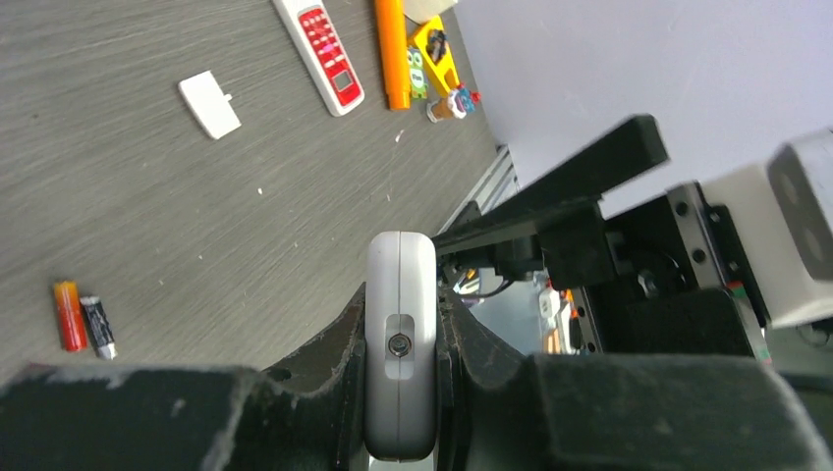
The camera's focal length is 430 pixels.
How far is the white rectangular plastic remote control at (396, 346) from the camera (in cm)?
9.5
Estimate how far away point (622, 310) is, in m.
0.207
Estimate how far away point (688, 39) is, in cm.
63.5
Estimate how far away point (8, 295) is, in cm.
24.0
